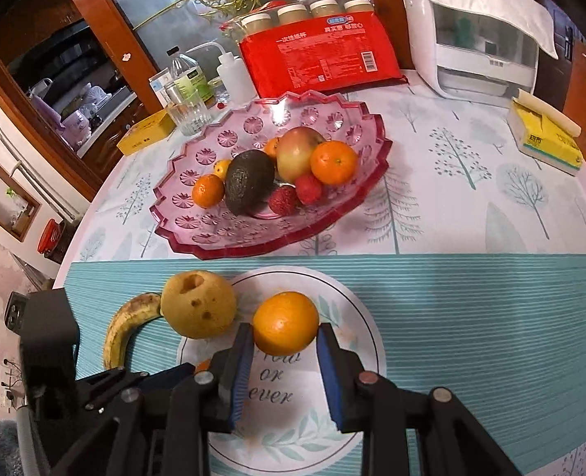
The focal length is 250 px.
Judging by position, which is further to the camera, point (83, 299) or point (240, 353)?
point (83, 299)

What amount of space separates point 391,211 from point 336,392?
22.0 centimetres

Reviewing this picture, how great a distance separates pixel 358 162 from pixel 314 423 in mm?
249

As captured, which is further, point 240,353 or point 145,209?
point 145,209

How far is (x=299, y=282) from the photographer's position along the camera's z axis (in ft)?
0.777

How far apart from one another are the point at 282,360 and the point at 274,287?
0.072m

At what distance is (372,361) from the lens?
18.0cm

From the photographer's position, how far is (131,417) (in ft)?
0.155

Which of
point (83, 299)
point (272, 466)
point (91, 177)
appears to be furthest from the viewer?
point (91, 177)

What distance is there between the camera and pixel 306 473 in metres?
0.136

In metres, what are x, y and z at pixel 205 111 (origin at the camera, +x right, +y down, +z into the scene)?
(-0.188, -0.283, 0.479)

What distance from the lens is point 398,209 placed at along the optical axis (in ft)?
0.832

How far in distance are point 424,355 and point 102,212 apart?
0.632m

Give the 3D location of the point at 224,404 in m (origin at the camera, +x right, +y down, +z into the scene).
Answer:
(-0.021, 0.051, 0.063)

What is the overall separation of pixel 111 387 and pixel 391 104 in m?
0.533

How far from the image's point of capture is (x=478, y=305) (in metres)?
0.177

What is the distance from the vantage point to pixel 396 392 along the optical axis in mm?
64

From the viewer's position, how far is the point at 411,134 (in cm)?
31.7

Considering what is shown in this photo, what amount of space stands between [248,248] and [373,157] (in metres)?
0.143

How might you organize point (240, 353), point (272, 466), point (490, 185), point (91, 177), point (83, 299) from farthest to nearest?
point (91, 177)
point (83, 299)
point (490, 185)
point (272, 466)
point (240, 353)

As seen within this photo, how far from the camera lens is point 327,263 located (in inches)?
9.47

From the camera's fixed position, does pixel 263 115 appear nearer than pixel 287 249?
No

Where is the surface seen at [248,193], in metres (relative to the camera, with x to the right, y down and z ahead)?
(-0.049, -0.050, 0.272)
